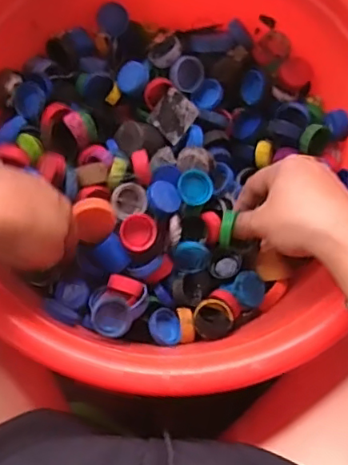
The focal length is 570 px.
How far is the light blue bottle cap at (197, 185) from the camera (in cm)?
50.7
